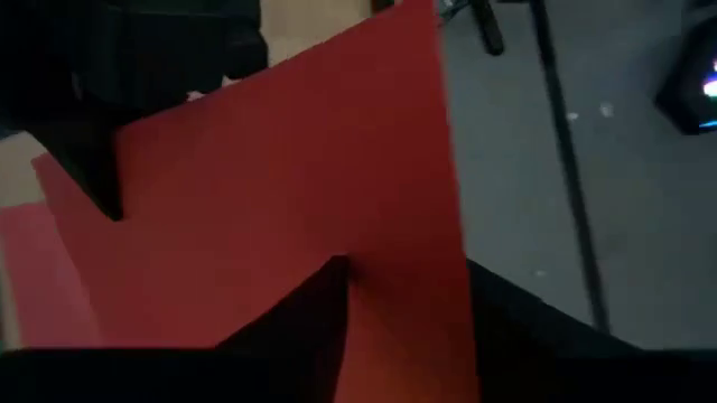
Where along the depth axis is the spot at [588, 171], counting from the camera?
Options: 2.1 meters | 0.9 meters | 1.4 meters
1.4 meters

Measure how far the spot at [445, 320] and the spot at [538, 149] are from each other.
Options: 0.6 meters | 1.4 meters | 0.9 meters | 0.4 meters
1.4 meters

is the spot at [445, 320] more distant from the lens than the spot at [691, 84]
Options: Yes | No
No

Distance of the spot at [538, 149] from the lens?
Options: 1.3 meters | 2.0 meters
1.3 meters

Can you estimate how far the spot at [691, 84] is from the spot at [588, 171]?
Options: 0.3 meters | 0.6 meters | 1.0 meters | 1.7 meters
0.6 meters

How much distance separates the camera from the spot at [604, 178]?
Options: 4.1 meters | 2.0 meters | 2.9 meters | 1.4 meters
1.4 meters

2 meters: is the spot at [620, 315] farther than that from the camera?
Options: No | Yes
No

